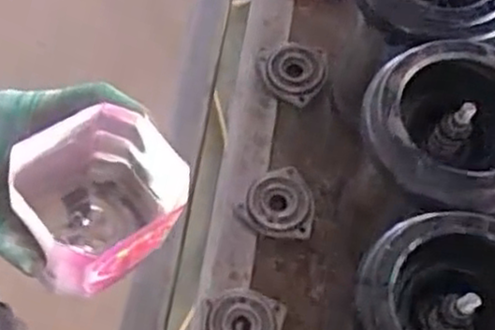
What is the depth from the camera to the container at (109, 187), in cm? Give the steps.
Edge pixels: (29, 232), (179, 156)
Real size across the view ≈ 10.0 cm
Apparent size = sqrt((179 - 29)^2 + (232 - 156)^2) = 168 px
Focal length ≈ 710 px
Depth = focal length * real size / apparent size = 710 * 10.0 / 168 = 42.3 cm
